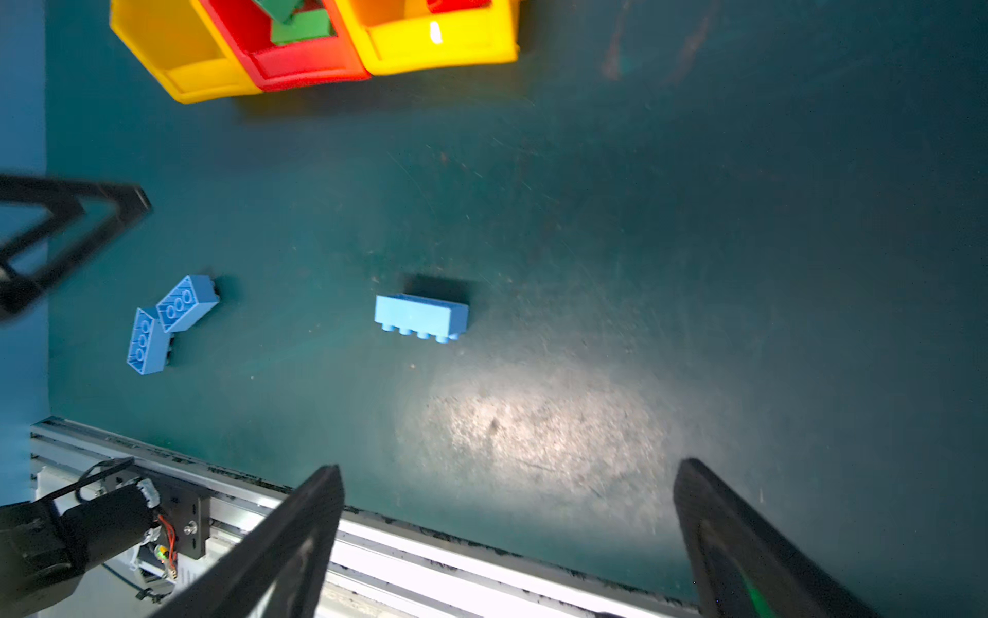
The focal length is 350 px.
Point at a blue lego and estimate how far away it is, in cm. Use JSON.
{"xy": [403, 312], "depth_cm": 25.3}
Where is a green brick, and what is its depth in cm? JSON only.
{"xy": [310, 24], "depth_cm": 28.1}
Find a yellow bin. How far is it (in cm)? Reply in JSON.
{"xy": [403, 39], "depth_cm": 24.1}
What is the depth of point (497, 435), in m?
0.262
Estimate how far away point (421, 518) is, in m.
0.286
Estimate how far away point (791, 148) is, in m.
0.199
